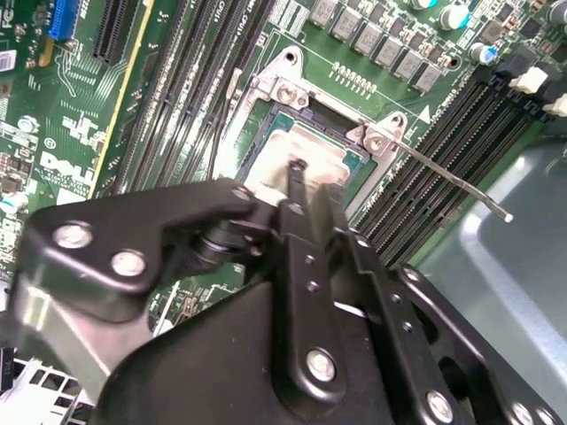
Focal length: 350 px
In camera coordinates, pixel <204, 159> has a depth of 16.8 cm.
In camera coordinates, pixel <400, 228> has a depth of 18.7 cm.
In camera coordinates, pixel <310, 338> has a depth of 6.8 cm.
